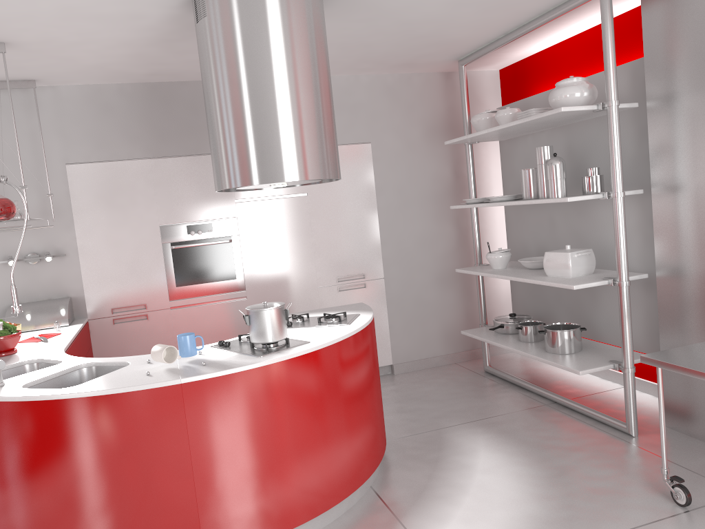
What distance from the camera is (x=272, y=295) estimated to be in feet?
16.5

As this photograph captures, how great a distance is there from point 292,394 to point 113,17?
214 cm

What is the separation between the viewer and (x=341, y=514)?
3.03 metres

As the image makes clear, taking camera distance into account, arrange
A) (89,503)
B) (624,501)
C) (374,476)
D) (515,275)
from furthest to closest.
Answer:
(515,275) > (374,476) > (624,501) > (89,503)

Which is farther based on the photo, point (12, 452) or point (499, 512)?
point (499, 512)

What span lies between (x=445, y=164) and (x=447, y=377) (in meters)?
1.87

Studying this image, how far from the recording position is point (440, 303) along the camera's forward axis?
5.50 meters

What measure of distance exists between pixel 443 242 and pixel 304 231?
1274 mm

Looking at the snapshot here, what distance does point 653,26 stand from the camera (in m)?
3.39

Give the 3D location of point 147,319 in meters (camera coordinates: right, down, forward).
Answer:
(-1.59, 0.42, 4.73)

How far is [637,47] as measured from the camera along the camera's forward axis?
13.1 ft

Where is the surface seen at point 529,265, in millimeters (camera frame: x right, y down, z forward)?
(1268, 7, 4382)

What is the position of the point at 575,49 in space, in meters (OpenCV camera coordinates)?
(1.66, -1.60, 4.56)

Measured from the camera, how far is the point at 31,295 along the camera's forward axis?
4479 mm

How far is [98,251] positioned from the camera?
4.60 metres

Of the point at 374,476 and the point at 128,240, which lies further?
the point at 128,240

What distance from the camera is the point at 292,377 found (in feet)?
9.01

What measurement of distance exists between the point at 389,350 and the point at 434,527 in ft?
8.52

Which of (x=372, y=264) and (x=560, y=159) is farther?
(x=372, y=264)

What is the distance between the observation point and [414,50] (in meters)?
4.51

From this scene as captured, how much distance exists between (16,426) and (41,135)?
8.17ft

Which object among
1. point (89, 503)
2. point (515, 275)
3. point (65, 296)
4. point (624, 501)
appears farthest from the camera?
point (65, 296)

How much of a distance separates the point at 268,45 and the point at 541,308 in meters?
3.13
